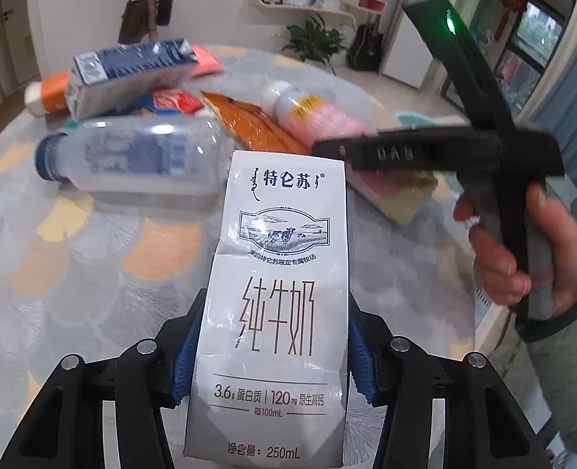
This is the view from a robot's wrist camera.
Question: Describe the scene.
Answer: A black gripper is around a white carton with Chinese writing, above a table with a scale-patterned cover. Bottles, a box and packets lie further back on the table, and a hand on the right holds a black device with a green light. A potted plant and a guitar are in the background.

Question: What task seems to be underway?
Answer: Picking up a drink carton

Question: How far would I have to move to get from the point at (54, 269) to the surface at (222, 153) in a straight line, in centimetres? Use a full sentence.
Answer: The 3D distance between the point at (54, 269) and the surface at (222, 153) comes to 14.9 centimeters.

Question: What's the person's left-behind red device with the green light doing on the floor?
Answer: The device with the green light is black and is held in a hand, not lying on the floor.

